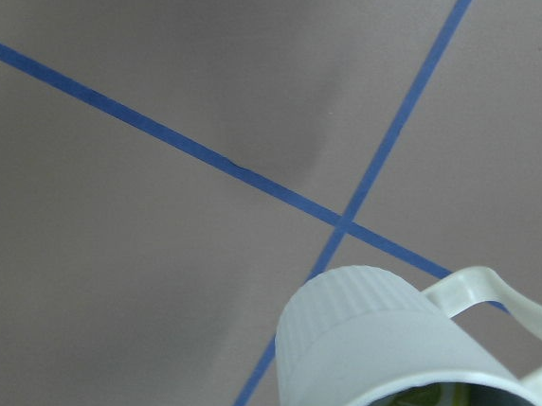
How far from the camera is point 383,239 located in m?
0.350

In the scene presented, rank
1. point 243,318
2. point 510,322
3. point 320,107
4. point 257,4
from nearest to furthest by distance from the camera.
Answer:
point 257,4, point 320,107, point 243,318, point 510,322

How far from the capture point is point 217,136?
316mm

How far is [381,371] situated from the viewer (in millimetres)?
129

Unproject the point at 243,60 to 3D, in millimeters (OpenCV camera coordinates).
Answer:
(-20, -100, 307)

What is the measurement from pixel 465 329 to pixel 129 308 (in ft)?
0.917

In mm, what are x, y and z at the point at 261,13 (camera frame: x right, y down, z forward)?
(-6, -130, 303)

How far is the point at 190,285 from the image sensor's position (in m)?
0.336

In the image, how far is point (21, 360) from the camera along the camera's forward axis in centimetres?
32.8

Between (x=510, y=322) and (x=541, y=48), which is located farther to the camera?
(x=510, y=322)

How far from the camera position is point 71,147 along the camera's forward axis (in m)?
0.303

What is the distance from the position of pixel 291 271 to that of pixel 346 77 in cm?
15.1

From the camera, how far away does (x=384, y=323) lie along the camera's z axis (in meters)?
0.150

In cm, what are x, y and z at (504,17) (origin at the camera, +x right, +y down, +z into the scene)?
(17.1, -13.6, 32.8)

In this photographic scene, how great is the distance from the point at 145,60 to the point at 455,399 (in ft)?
0.873

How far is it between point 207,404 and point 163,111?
0.236 metres

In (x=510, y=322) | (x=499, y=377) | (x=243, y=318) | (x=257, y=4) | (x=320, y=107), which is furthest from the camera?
(x=510, y=322)

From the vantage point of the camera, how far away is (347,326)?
0.153 meters

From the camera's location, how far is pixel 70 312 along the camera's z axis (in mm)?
326

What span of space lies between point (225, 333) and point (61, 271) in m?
0.133

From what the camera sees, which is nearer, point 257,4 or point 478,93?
point 257,4

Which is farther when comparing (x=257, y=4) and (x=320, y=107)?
(x=320, y=107)

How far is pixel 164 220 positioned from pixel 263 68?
0.428 ft
